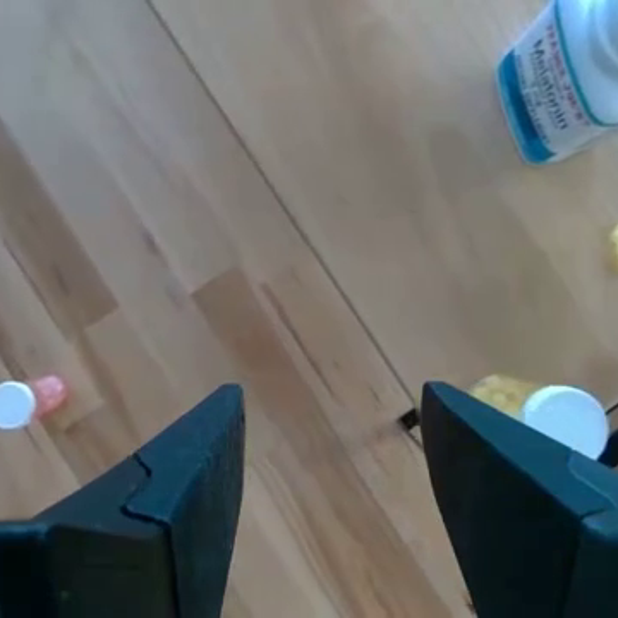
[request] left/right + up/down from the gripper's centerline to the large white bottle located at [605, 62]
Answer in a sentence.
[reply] You point straight at the large white bottle located at [605, 62] after moving 8.5 cm to the right and 6.8 cm up.
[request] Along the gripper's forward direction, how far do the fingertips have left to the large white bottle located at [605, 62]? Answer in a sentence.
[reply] Counting only the direction the gripper points, the large white bottle located at [605, 62] is ahead of the jaw tips by 8.6 cm.
